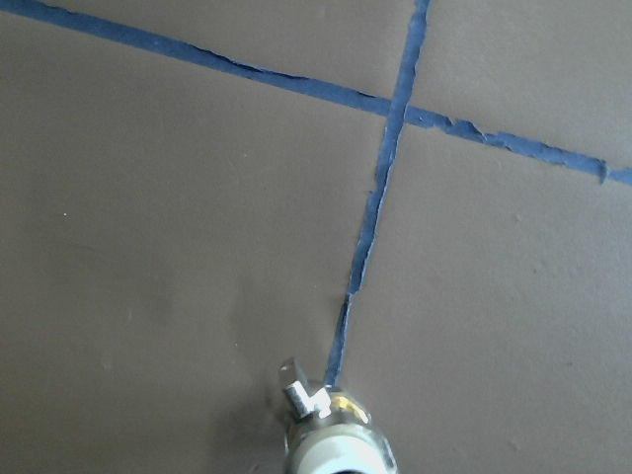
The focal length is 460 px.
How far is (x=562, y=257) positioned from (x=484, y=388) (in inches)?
3.66

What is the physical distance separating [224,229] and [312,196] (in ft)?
0.176

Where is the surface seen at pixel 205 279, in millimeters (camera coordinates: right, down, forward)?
(-63, 23, 261)

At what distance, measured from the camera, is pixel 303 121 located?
26.3cm

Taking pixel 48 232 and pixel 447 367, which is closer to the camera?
pixel 48 232

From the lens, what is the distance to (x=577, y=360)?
0.282 m

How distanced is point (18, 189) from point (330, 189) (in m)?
0.171

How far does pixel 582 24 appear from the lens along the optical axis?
27.9 cm

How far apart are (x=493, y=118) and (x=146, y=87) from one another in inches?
7.92

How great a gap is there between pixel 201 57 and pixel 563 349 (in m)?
0.276

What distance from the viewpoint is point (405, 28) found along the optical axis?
10.62 inches

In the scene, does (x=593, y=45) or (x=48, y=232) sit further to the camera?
(x=593, y=45)

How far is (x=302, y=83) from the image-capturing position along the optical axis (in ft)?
0.868

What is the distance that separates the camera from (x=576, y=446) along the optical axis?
0.282 meters

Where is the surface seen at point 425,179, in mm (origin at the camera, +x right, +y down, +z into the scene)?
(64, -36, 271)

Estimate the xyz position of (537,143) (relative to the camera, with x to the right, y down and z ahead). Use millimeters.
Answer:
(133, -58, 276)

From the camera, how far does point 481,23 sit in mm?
273

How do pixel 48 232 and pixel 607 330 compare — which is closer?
pixel 48 232

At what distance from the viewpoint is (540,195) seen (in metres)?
0.277

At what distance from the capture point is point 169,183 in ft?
0.845

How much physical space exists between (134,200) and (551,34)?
0.265 m
